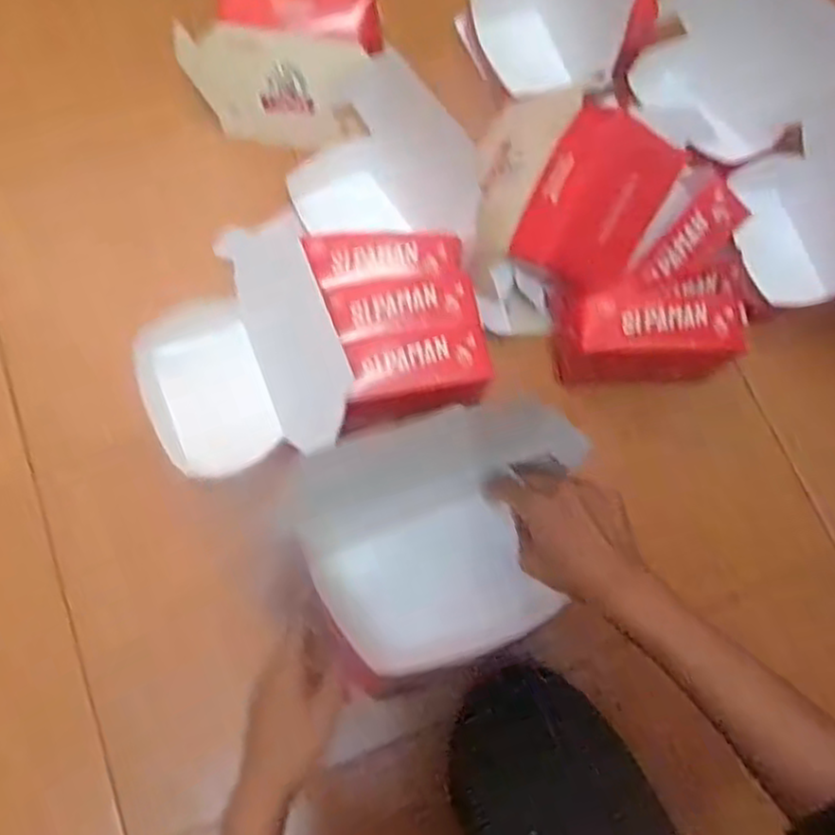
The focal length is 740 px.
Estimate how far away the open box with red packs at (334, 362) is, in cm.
79.8
